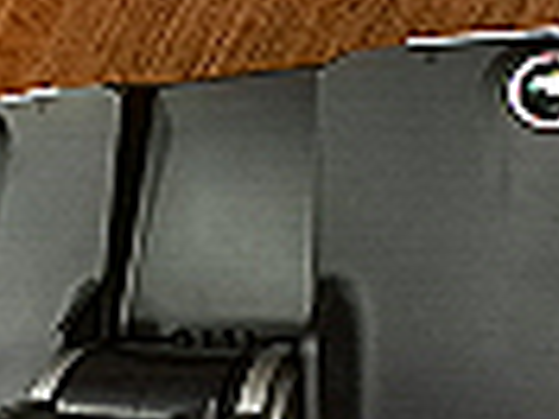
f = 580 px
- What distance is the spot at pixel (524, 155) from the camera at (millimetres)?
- 396 millimetres
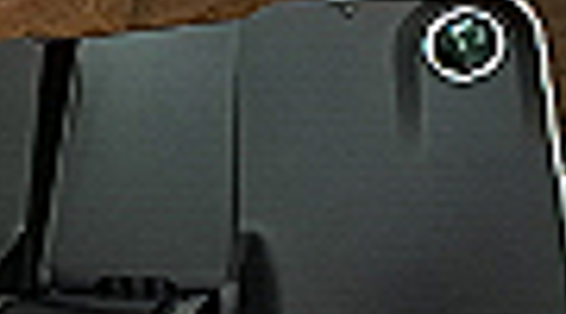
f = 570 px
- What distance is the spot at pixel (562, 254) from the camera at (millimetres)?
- 400 millimetres
